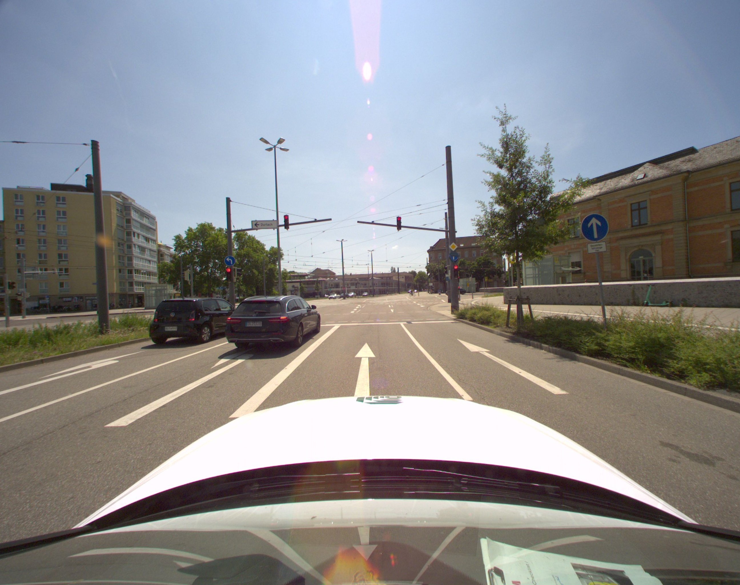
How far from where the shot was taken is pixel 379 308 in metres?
26.1

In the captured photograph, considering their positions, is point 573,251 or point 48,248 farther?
point 48,248

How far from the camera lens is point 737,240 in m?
26.3

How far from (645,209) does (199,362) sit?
44.9 metres

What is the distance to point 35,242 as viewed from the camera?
51678 millimetres

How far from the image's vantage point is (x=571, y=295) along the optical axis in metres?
18.2

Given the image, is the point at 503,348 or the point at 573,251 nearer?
the point at 503,348

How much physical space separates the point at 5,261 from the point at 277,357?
3096 inches

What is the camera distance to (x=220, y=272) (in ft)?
222

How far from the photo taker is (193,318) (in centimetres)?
870

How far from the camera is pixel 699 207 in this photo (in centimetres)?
2490

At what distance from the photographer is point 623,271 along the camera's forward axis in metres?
29.1

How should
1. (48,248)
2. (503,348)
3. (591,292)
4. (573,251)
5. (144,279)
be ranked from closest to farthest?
(503,348)
(591,292)
(573,251)
(48,248)
(144,279)

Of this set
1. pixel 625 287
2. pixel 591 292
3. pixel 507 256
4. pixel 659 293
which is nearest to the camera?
pixel 507 256

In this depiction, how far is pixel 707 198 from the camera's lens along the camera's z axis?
2451 centimetres

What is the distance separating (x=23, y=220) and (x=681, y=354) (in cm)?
8453

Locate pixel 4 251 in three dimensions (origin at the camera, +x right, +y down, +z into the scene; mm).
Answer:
(-67534, -7135, 50469)

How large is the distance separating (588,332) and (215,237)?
71814mm

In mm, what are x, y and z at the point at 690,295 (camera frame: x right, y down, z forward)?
(15050, 215, 13210)

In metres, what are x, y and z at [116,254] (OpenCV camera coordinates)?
(-53.05, -7.44, 56.80)

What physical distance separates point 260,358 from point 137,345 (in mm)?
5207

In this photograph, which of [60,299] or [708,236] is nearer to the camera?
[708,236]

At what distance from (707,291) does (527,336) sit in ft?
37.6
